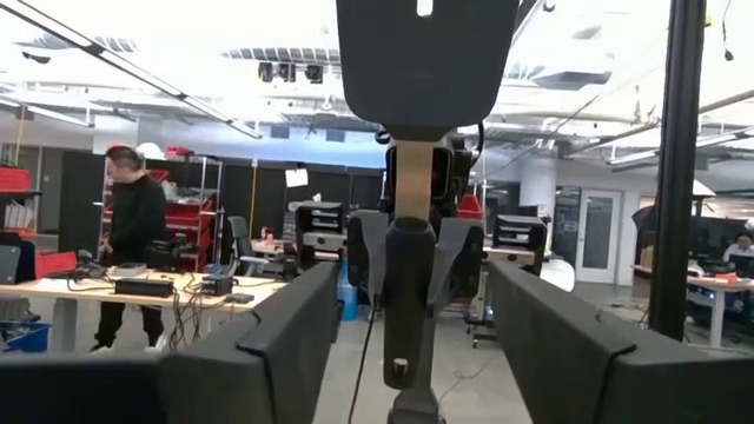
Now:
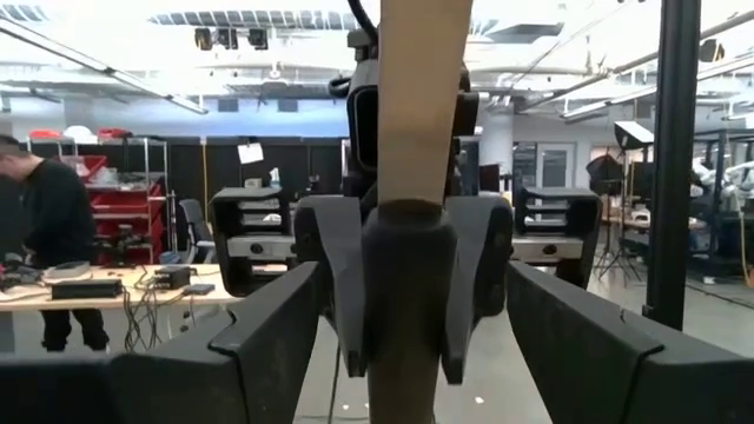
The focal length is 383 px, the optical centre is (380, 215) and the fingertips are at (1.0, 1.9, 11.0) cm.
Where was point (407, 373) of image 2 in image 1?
[407, 312]
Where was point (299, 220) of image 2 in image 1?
[350, 225]
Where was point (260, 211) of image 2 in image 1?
[326, 217]
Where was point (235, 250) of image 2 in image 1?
[307, 240]
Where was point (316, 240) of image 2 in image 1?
[359, 237]
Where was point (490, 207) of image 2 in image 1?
[469, 225]
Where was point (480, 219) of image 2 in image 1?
[461, 232]
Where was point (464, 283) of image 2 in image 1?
[445, 268]
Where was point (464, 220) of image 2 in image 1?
[451, 232]
